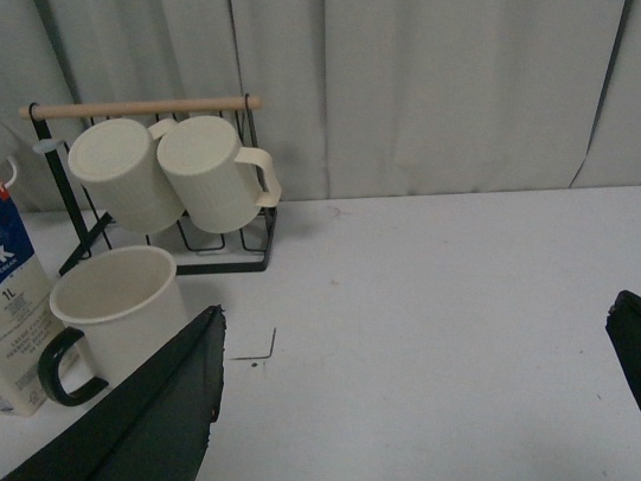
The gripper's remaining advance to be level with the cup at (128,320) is 18.4 cm.
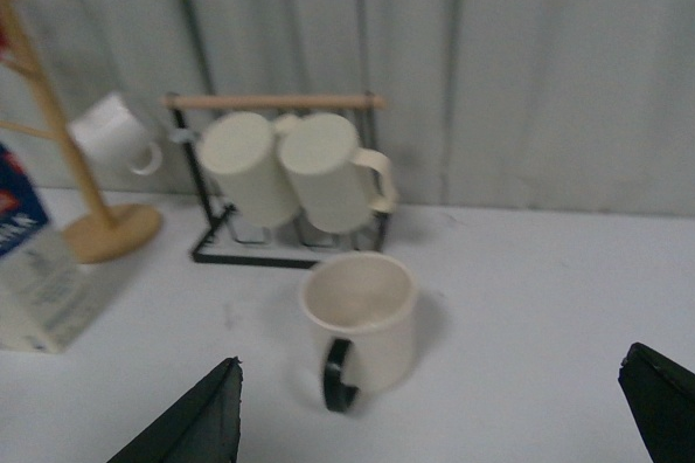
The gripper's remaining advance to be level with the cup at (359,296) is 28.7 cm.
